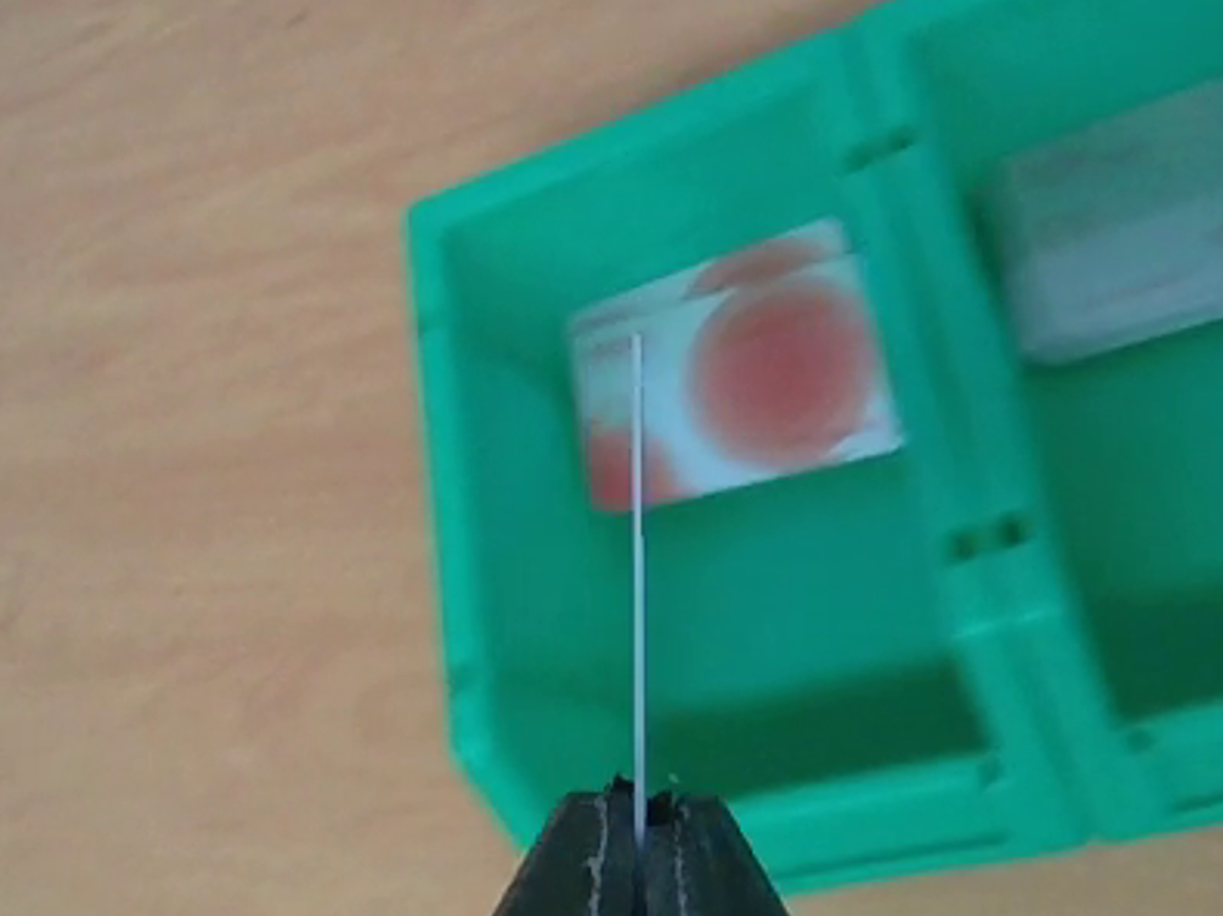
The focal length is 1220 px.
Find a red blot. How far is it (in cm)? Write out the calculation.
Location: (781, 366)
Endpoints: (768, 289), (795, 466)
Size in the image = sqrt((795 - 768)**2 + (466 - 289)**2) = 179 px
Actual size ~ 4.9 cm
Depth = focal length * actual size / size in the image = 1220 * 4.9 / 179 = 33.4 cm
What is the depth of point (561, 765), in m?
0.283
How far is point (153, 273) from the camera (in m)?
0.464
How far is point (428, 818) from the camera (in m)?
0.347
